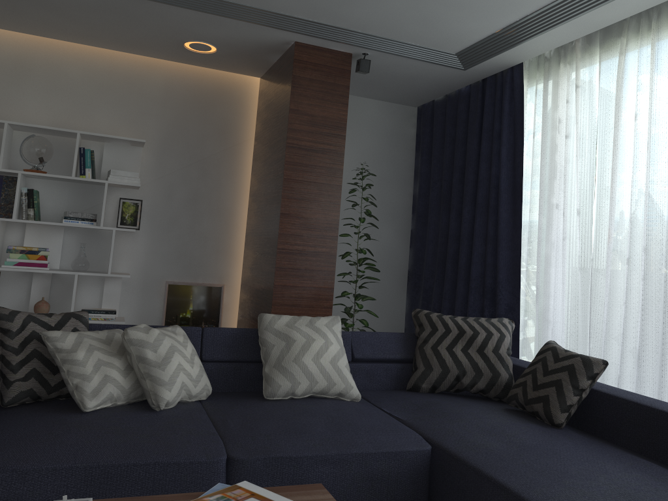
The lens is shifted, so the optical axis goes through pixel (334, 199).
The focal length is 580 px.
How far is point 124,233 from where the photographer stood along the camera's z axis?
479cm

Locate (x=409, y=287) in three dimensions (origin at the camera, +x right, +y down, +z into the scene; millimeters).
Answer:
(726, 843, 5502)

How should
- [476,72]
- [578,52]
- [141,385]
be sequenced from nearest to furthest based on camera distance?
1. [141,385]
2. [578,52]
3. [476,72]

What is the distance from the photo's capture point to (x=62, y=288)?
4590mm

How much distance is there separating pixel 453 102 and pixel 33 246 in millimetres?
3690

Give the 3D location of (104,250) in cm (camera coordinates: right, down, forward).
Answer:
(-188, 42, 472)

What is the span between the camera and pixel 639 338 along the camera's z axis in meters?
3.18

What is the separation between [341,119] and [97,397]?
8.63ft

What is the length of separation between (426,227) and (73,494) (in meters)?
4.03

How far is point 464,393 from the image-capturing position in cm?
323

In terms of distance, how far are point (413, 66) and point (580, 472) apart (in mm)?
3221

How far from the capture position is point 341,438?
2.27 meters

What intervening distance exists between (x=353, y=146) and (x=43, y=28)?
275 cm

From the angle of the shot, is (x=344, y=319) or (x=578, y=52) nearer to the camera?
(x=578, y=52)

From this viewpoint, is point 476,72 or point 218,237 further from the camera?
point 218,237

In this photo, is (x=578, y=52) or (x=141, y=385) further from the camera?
(x=578, y=52)

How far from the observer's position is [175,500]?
1.53 m

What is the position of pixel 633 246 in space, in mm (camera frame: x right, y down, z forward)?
(1726, 276, 3325)

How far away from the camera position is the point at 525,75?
435cm

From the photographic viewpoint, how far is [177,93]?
16.5 feet

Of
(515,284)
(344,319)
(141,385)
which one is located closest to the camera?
(141,385)

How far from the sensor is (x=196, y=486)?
6.40 ft

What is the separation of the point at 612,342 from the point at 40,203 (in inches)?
166
